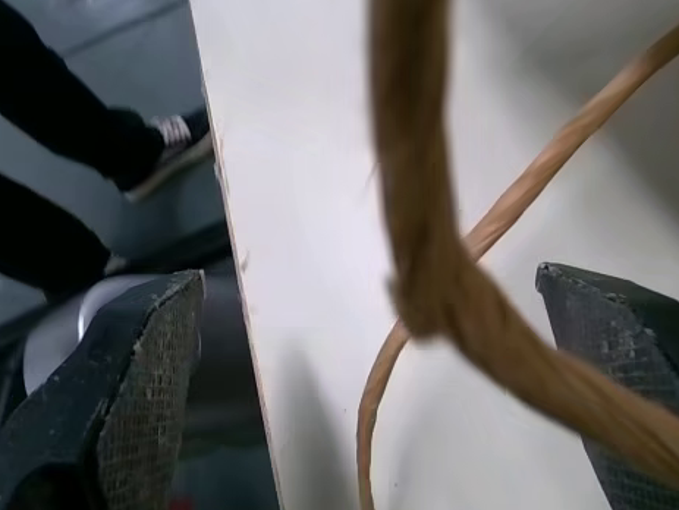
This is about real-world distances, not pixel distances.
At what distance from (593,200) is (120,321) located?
105 millimetres

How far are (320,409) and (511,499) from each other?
43 mm

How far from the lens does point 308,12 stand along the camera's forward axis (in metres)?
0.19

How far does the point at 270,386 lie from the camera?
0.452 ft

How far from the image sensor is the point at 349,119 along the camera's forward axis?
0.17m

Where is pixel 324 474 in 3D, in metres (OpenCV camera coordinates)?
(-0.003, 0.047, 0.125)

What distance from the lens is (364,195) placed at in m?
0.16

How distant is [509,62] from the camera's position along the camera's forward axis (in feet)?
0.53

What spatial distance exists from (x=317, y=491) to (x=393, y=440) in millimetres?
19

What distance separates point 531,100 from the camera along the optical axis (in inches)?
5.99

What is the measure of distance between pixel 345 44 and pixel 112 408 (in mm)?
149

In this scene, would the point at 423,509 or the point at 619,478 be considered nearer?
the point at 619,478

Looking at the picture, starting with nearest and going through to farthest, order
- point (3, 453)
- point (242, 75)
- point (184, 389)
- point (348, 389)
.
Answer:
point (3, 453)
point (184, 389)
point (348, 389)
point (242, 75)

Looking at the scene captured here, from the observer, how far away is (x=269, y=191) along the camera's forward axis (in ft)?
0.54

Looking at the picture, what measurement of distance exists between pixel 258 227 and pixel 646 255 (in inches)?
3.73

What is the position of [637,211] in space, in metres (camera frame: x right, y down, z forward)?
(0.065, -0.010, 0.130)

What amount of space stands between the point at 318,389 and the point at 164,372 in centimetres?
5.8

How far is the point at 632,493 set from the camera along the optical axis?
7.4 cm

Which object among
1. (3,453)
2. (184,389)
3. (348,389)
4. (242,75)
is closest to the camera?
(3,453)

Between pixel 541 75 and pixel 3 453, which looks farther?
pixel 541 75

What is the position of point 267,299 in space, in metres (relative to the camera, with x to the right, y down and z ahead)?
(-0.019, 0.011, 0.149)

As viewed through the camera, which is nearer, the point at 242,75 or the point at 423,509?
the point at 423,509

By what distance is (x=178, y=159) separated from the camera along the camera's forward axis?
1.26 m
